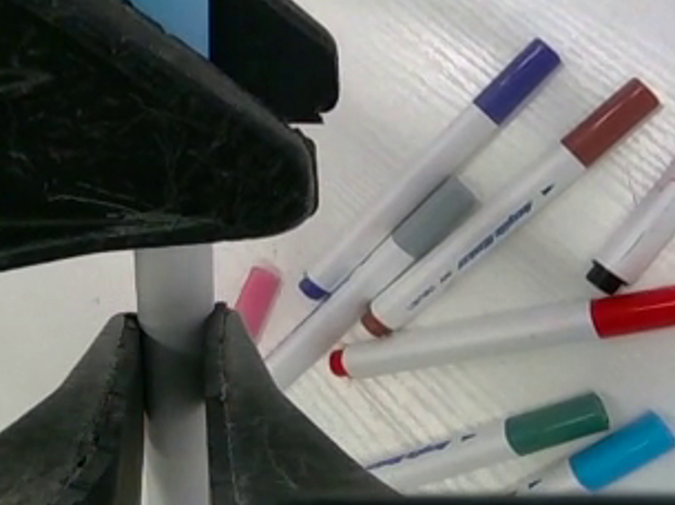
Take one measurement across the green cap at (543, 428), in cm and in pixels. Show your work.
True span ≈ 3.1 cm
Edges: (508, 439), (605, 409)
Apparent span = √((605 − 508)² + (439 − 409)²) = 102 px
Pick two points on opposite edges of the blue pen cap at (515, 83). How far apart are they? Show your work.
True span ≈ 2.9 cm
Edges: (486, 113), (550, 49)
Apparent span = √((550 − 486)² + (113 − 49)²) = 91 px
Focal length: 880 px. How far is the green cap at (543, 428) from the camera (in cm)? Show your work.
Depth = focal length × true span / apparent span = 880 × 3.1 / 102 = 26.7 cm
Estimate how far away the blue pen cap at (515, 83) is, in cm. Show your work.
Depth = focal length × true span / apparent span = 880 × 2.9 / 91 = 28.0 cm
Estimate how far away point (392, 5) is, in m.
0.328
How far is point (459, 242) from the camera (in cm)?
29.8
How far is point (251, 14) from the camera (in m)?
0.128
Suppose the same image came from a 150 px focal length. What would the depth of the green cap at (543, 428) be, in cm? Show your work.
Depth = focal length × true span / apparent span = 150 × 3.1 / 102 = 4.6 cm
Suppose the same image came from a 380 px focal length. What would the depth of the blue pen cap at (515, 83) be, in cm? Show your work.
Depth = focal length × true span / apparent span = 380 × 2.9 / 91 = 12.1 cm
